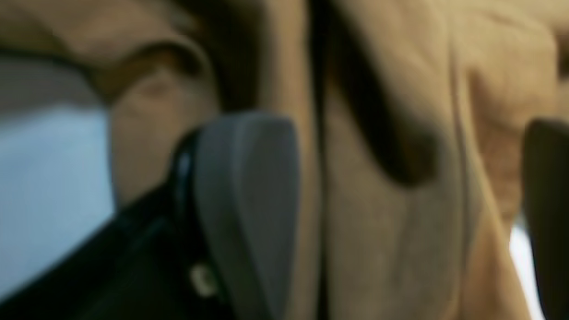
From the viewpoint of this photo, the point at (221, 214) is 82 millimeters away.
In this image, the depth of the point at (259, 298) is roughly 90 millimeters.
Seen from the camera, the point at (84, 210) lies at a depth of 195 millimeters.
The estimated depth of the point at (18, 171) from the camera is 206 millimeters.
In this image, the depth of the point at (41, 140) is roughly 209 millimeters.
